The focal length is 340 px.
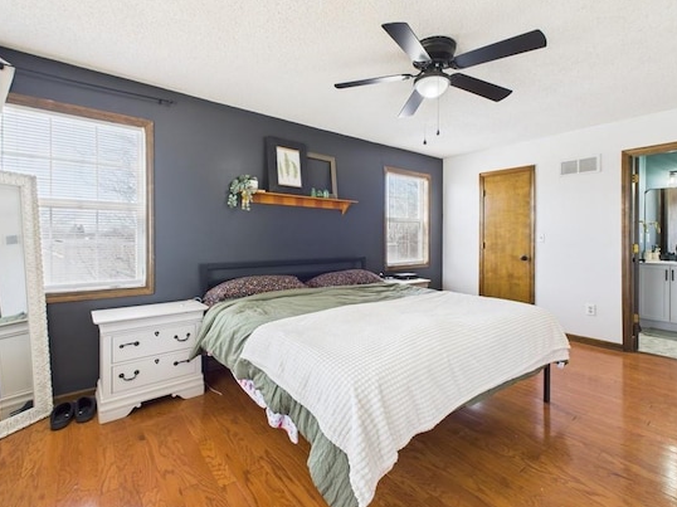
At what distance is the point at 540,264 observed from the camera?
4428 mm

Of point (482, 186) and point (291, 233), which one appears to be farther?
point (482, 186)

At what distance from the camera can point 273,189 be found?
359 cm

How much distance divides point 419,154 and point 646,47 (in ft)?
10.0

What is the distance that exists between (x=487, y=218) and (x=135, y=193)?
4375 millimetres

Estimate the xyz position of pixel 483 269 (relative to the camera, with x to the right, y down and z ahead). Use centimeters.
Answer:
(212, 22, 504)

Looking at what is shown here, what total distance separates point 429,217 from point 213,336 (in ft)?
12.6

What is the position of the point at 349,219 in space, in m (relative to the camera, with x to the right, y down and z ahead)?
(0.14, -0.45, 4.38)

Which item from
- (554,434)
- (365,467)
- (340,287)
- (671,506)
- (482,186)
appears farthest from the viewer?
(482,186)

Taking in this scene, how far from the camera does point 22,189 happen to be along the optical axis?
229 centimetres

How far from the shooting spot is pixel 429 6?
181 centimetres

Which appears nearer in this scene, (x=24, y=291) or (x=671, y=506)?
(x=671, y=506)

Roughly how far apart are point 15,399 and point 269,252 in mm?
2177

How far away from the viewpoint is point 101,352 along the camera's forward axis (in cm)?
237

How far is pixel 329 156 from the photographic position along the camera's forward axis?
13.5 ft

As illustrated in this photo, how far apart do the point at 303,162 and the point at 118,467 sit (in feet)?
9.90

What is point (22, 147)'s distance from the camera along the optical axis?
242 centimetres

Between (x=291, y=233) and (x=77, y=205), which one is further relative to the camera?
(x=291, y=233)

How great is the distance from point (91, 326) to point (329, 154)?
9.51 ft

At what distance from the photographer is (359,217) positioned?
4475 mm

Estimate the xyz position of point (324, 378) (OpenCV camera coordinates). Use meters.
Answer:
(-0.06, 0.54, 1.55)

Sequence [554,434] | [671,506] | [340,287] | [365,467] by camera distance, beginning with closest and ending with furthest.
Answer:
[365,467], [671,506], [554,434], [340,287]

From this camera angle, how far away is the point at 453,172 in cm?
536
